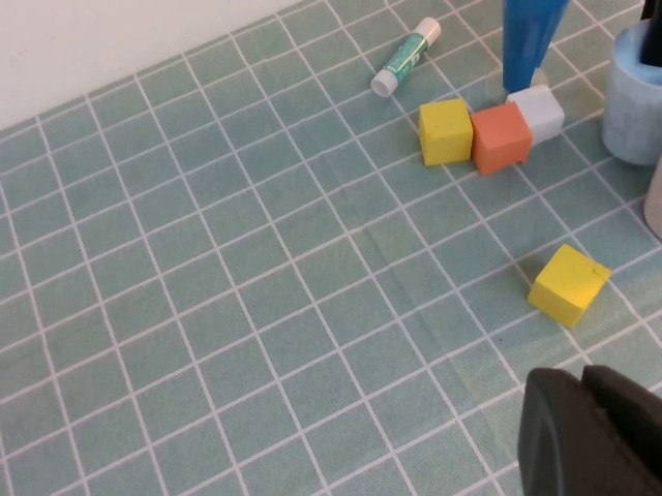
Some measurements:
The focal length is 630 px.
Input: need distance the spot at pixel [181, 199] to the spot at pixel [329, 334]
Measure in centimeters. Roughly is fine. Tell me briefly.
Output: I'd say 17 cm.
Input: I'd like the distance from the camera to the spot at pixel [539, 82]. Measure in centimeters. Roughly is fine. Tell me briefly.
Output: Close to 53 cm.
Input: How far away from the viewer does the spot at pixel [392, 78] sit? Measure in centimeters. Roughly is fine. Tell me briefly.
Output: It's roughly 53 cm from the lens.
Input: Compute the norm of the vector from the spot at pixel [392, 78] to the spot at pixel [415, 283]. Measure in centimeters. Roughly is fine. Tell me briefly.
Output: I'd say 19 cm.
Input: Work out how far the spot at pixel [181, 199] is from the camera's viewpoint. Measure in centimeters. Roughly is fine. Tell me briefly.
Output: 52 cm, roughly.
